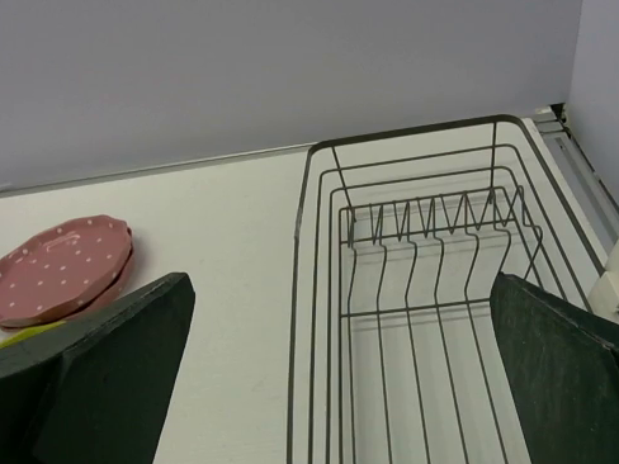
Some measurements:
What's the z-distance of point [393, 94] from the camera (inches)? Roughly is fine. ~30 in
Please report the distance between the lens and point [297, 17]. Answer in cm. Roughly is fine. ~68 cm
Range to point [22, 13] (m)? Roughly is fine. ~0.70 m
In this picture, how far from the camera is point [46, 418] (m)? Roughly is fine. ~0.08 m
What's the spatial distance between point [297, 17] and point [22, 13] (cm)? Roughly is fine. ~38 cm
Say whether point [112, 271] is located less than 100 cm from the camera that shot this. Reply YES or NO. YES
